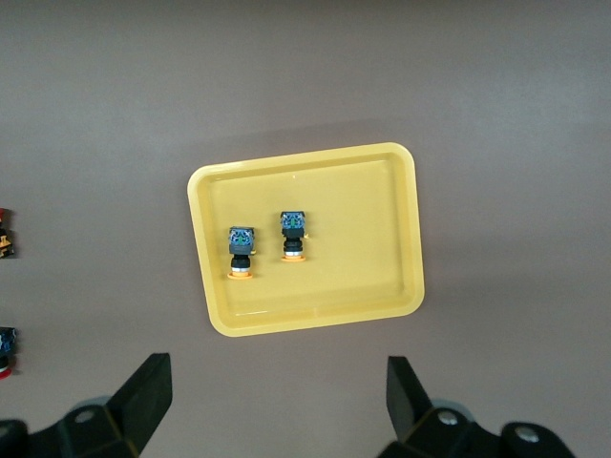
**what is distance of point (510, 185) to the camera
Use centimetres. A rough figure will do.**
Depth: 57 cm.

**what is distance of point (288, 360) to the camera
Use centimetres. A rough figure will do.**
Depth: 61 cm.

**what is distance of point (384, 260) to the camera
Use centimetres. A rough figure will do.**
Depth: 59 cm.

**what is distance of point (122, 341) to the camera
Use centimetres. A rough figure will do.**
Depth: 60 cm.

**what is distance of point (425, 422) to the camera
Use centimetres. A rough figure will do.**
Depth: 10 cm.

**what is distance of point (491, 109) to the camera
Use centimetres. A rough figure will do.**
Depth: 55 cm.

